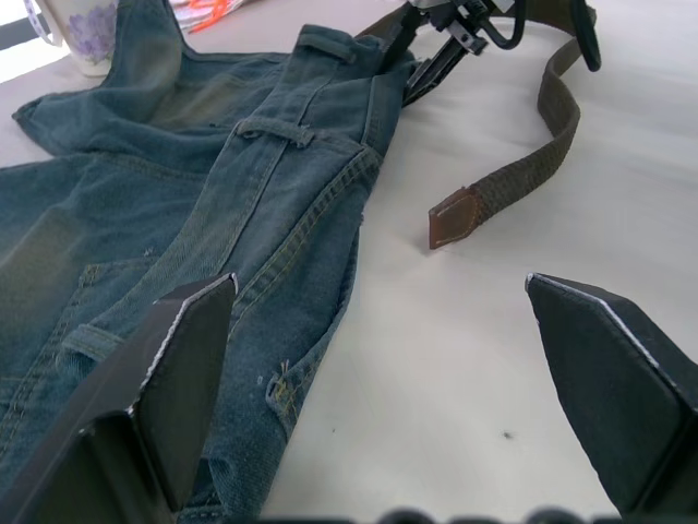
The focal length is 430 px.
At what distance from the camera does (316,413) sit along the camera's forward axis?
183mm

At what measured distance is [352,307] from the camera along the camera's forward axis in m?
0.222

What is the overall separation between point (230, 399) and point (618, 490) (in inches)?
5.34

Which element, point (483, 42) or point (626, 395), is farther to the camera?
point (483, 42)

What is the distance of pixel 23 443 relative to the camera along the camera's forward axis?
0.188m

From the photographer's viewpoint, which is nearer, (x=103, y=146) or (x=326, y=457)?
(x=326, y=457)

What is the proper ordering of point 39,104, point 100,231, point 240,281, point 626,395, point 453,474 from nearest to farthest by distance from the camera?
1. point 626,395
2. point 453,474
3. point 240,281
4. point 100,231
5. point 39,104

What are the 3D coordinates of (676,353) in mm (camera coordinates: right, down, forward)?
(52, 15, 65)

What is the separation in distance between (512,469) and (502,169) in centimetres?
15.8

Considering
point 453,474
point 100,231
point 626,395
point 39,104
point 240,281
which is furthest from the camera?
point 39,104

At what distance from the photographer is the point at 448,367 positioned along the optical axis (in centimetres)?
19.1

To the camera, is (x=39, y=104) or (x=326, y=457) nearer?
(x=326, y=457)

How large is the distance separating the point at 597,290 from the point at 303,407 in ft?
0.447

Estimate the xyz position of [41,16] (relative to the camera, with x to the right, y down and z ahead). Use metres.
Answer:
(-0.315, -0.251, 0.449)

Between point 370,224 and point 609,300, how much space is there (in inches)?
7.62

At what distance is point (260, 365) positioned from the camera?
0.181 meters

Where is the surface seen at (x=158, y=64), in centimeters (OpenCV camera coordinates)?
(-18.6, -19.3, 43.1)

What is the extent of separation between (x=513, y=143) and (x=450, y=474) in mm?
230

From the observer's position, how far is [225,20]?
0.597 m

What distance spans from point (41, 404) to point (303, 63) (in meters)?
0.309

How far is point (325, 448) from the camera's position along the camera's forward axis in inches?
6.76

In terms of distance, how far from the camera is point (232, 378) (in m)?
0.177

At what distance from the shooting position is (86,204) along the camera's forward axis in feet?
1.016
